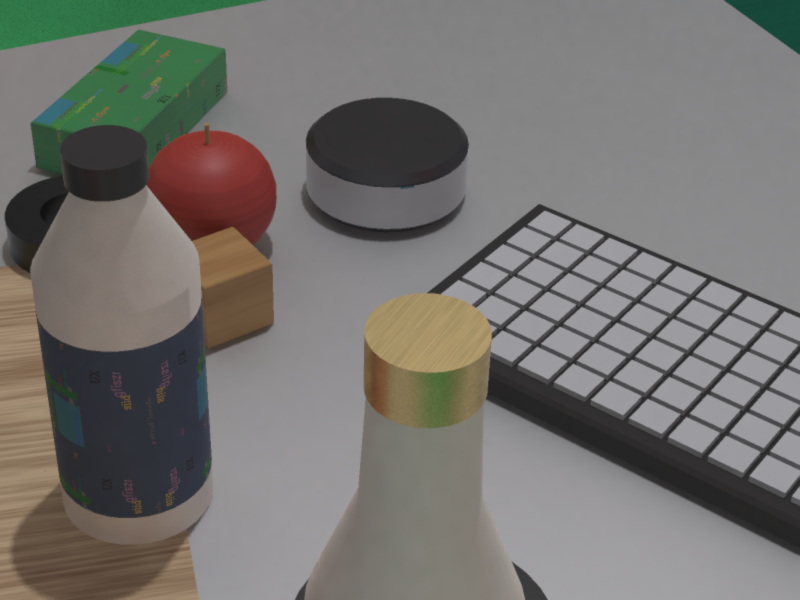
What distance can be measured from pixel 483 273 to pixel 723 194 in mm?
168

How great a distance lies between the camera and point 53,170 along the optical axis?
0.839 metres

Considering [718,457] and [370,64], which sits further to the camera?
[370,64]

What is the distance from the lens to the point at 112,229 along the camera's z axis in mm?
550

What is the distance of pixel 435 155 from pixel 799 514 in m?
0.273

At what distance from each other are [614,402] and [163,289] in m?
0.218

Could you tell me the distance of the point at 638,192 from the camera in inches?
33.12

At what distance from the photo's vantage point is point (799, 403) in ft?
2.241

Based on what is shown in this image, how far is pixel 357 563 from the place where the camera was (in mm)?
398

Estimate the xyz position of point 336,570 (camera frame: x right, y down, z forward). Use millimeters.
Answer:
(-16, 70, 405)

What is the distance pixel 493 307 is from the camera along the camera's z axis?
2.391ft

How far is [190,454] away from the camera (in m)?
0.613

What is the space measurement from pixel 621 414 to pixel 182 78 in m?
0.338

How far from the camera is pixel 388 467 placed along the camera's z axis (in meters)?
0.378

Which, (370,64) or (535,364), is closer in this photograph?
(535,364)

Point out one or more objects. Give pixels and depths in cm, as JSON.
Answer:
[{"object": "block", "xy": [233, 286], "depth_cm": 71.3}, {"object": "can", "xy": [386, 164], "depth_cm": 79.1}]

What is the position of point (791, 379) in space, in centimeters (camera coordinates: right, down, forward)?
(17.3, 3.5, 69.3)

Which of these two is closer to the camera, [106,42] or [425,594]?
[425,594]
